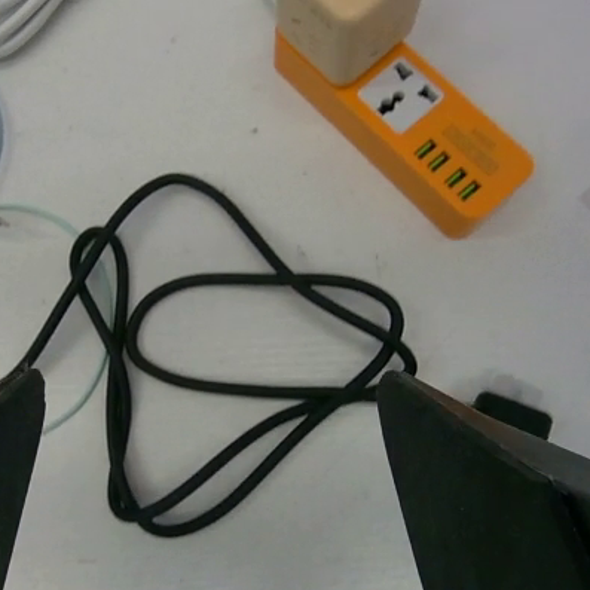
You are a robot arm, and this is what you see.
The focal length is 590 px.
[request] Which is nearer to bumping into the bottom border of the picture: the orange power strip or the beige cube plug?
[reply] The orange power strip.
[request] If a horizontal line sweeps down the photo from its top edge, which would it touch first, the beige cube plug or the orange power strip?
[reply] The beige cube plug.
